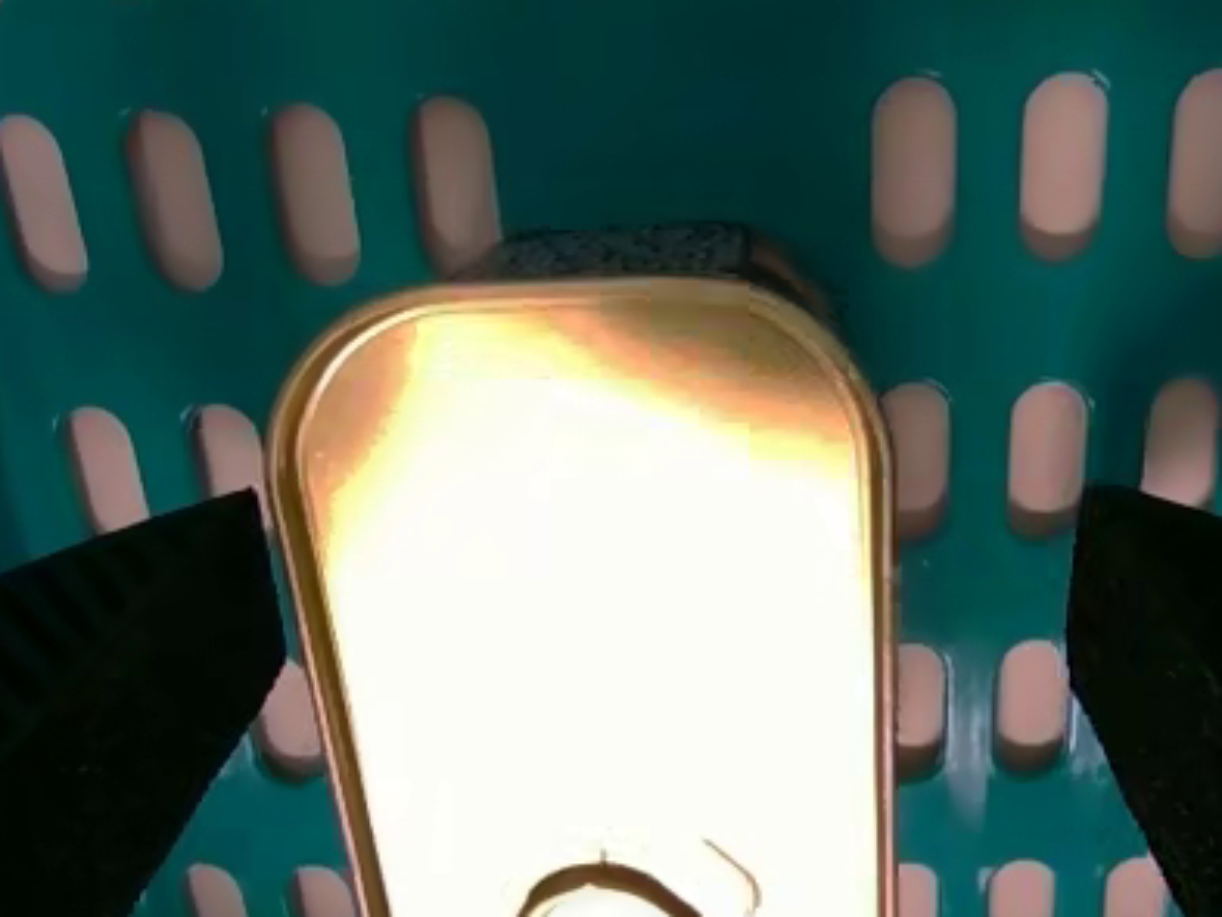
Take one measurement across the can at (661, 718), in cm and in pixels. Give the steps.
Real span ≈ 5.6 cm
Endpoints: (321, 730), (890, 710)
Span in pixels = sqrt((890 - 321)^2 + (730 - 710)^2) = 569 px
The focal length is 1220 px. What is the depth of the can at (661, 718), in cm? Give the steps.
Depth = focal length * real span / span in pixels = 1220 * 5.6 / 569 = 12.0 cm
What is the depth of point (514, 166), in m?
0.149
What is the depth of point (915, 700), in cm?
17.3
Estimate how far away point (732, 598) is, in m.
0.113
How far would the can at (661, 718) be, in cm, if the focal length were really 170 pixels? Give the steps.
Depth = focal length * real span / span in pixels = 170 * 5.6 / 569 = 1.7 cm
